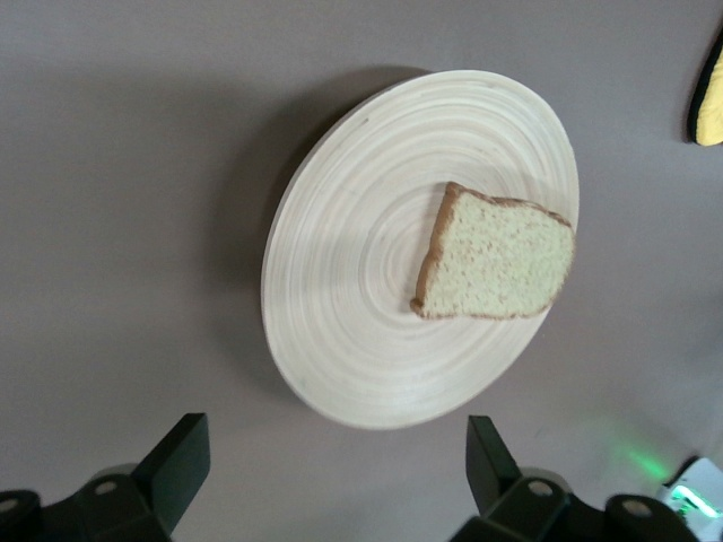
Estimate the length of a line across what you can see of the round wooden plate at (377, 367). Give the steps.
True size ~ 29.5 cm
Edge pixels: (357, 425), (475, 71)
Size in pixels = sqrt((475 - 357)**2 + (425 - 71)**2) = 373 px
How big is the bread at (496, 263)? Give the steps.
True size ~ 11.0 cm
Edge pixels: (482, 317), (514, 199)
Size in pixels = sqrt((514 - 482)**2 + (317 - 199)**2) = 122 px
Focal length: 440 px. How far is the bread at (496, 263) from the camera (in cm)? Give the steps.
Distance = focal length * true size / size in pixels = 440 * 11.0 / 122 = 39.7 cm
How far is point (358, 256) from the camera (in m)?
0.347
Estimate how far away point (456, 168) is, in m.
0.355
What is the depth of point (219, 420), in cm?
35.8
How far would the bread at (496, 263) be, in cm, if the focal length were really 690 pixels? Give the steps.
Distance = focal length * true size / size in pixels = 690 * 11.0 / 122 = 62.2 cm
